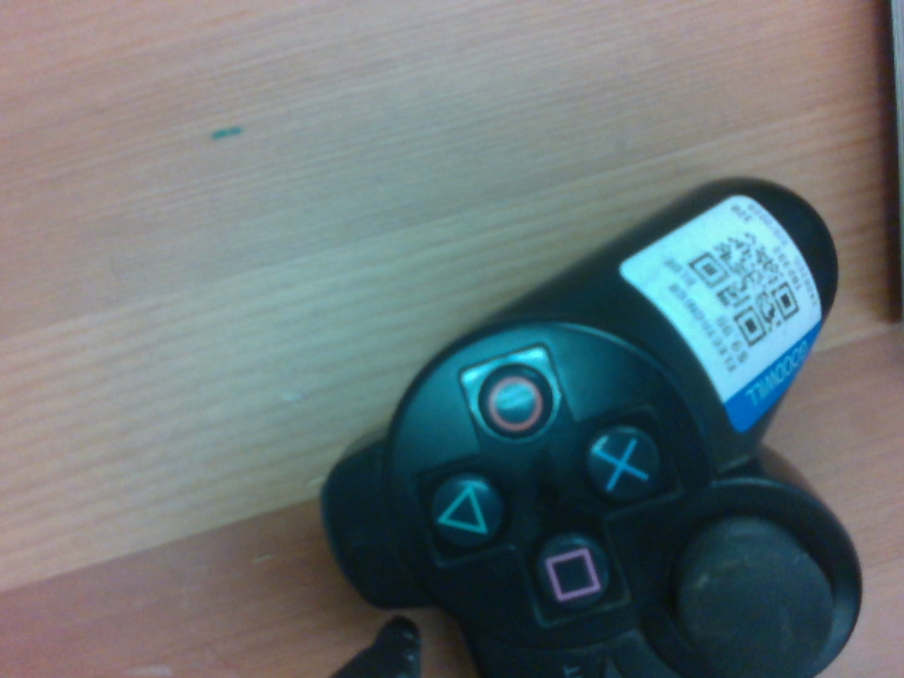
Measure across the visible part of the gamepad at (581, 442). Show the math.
Actual span ≈ 6.3 cm
Edge pixels: (340, 461), (765, 429)
Apparent span = sqrt((765 - 340)^2 + (461 - 429)^2) = 426 px
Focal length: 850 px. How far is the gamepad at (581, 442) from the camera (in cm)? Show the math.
Depth = focal length * actual span / apparent span = 850 * 6.3 / 426 = 12.6 cm
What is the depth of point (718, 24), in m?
0.163
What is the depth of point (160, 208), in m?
0.158
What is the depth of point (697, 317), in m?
0.122
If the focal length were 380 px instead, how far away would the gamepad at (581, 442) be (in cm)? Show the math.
Depth = focal length * actual span / apparent span = 380 * 6.3 / 426 = 5.6 cm
